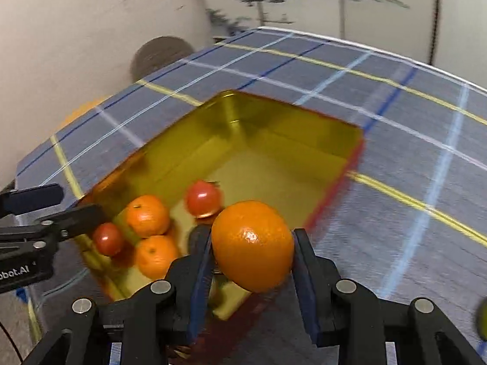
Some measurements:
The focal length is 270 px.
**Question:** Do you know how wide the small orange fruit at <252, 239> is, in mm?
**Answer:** Just about 32 mm.

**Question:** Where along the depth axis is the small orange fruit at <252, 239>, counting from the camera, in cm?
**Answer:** Somewhere near 9.9 cm.

